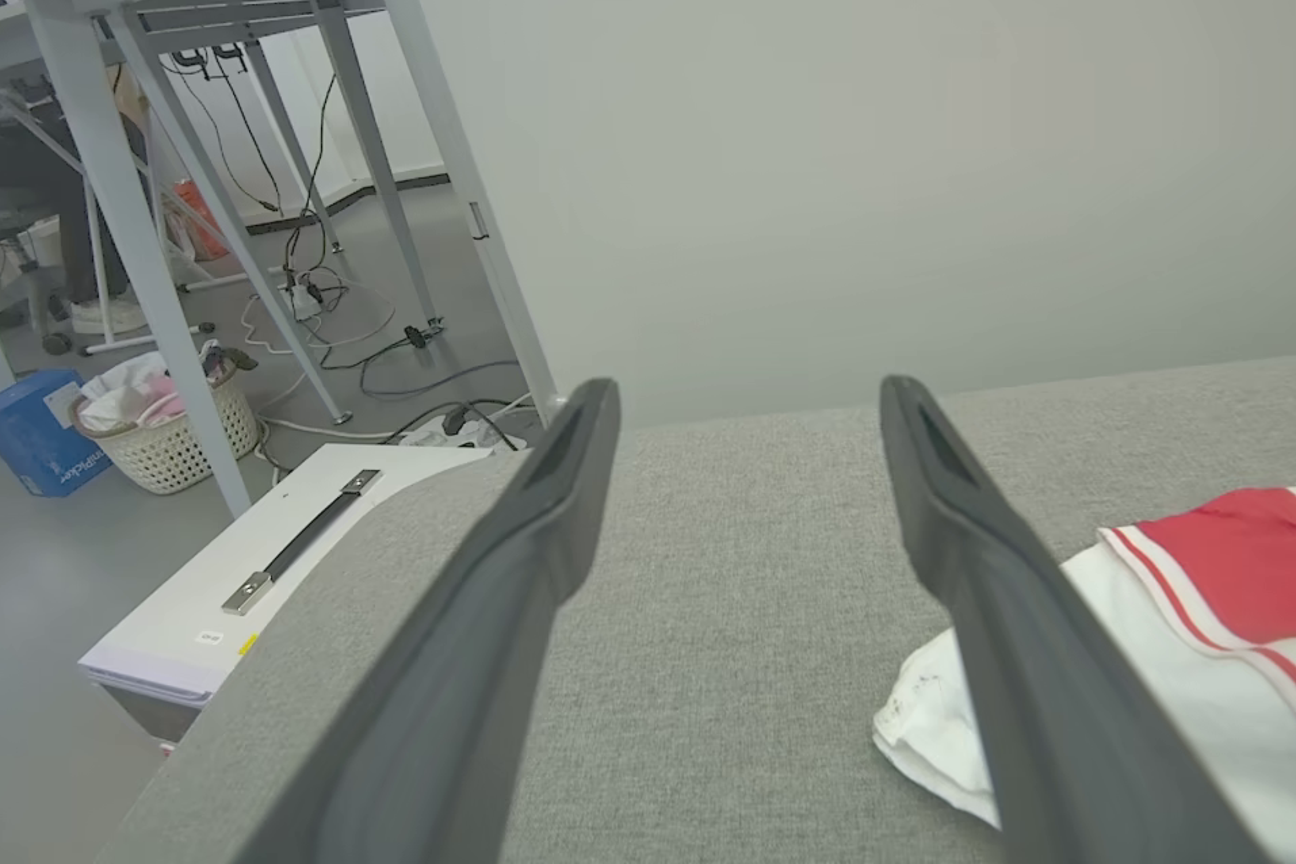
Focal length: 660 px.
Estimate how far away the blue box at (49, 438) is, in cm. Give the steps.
Real span ~ 21.5 cm
Edge pixels: (16, 383), (78, 487)
Span in pixels = sqrt((78 - 16)**2 + (487 - 383)**2) = 121 px
Distance from the camera = focal length * real span / span in pixels = 660 * 21.5 / 121 = 117.3 cm
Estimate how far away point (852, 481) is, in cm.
32.6
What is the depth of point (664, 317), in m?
0.620
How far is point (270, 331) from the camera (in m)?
1.721
